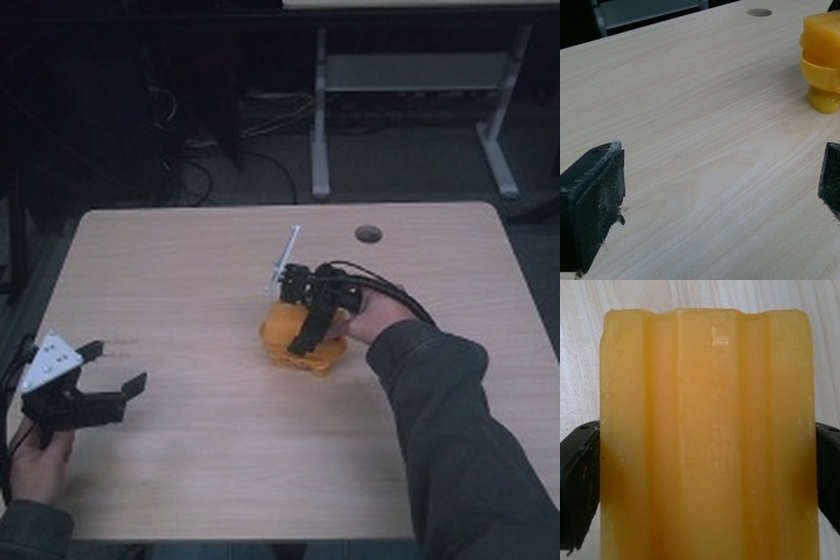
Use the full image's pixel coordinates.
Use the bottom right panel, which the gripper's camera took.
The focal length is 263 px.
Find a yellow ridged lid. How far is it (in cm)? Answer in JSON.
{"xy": [710, 438], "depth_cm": 7.6}
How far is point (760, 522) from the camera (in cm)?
7.8
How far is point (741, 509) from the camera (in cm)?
7.7
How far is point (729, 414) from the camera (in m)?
0.077
